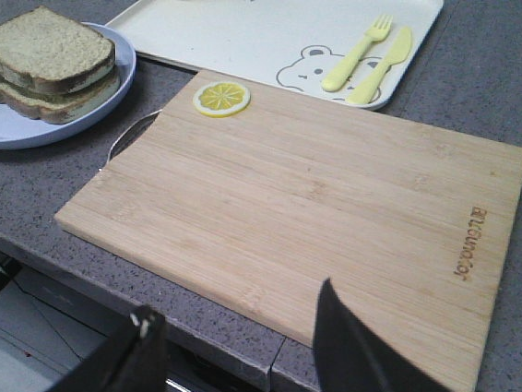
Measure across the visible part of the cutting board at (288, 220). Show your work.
Real size ≈ 32.7 cm
Edges: (98, 173), (499, 274)
Size in pixels = √((499 - 98)² + (274 - 173)²) = 414 px
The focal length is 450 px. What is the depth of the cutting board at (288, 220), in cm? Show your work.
Distance = focal length × real size / size in pixels = 450 × 32.7 / 414 = 35.5 cm
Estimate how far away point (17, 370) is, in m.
1.10
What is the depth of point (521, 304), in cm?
31.4
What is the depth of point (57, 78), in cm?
45.3
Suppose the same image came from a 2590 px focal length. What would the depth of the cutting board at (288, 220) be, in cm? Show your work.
Distance = focal length × real size / size in pixels = 2590 × 32.7 / 414 = 204.6 cm
